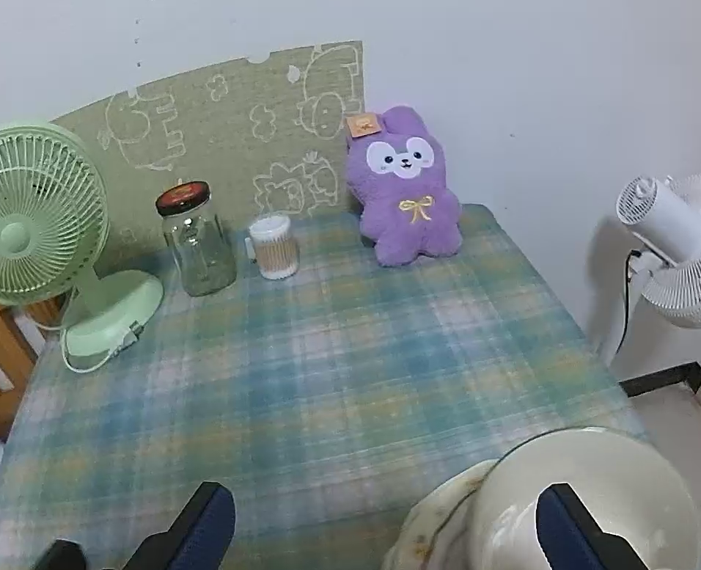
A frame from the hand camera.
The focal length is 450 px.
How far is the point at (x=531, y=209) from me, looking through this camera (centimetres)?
76cm

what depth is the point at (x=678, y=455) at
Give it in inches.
39in

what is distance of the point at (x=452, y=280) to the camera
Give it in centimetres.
56cm

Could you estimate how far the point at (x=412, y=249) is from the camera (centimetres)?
58cm

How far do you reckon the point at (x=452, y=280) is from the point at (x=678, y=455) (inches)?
42in

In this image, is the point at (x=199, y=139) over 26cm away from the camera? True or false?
True

